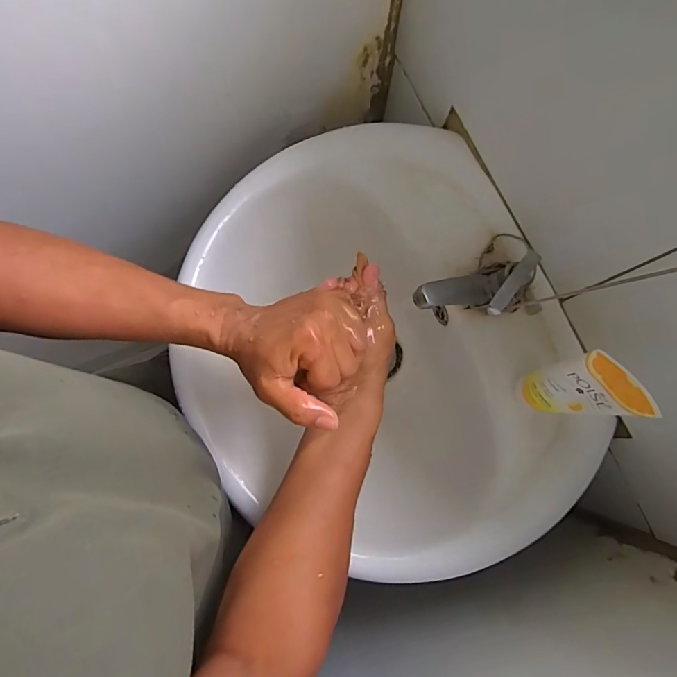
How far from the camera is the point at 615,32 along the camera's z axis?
451 millimetres

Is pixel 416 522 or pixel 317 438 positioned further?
pixel 416 522

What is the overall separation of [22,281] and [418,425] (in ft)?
1.398

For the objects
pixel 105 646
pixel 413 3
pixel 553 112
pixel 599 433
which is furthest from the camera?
pixel 553 112

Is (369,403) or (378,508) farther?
(378,508)

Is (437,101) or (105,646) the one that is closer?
(105,646)

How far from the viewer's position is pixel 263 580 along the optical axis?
1.033 feet

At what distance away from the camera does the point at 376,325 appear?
1.283ft

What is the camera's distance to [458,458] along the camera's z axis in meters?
0.493

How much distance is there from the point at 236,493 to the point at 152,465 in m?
0.145

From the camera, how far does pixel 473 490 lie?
0.457 m

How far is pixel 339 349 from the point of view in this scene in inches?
12.98

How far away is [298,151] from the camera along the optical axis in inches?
19.56

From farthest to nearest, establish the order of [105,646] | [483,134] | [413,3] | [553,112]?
[483,134]
[553,112]
[413,3]
[105,646]

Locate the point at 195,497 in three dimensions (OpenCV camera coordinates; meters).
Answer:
(-0.107, 0.120, 0.333)

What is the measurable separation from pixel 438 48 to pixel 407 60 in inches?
1.56

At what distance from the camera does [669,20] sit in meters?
0.425

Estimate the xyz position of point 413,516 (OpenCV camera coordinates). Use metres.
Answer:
(0.079, 0.187, 0.466)

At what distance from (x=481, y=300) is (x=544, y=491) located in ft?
0.627

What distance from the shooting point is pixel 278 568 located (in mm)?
318

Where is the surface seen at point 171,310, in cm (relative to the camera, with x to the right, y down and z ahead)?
(-12.6, -2.1, 33.5)

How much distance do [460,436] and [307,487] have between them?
0.745 feet

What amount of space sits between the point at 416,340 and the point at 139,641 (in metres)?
0.458
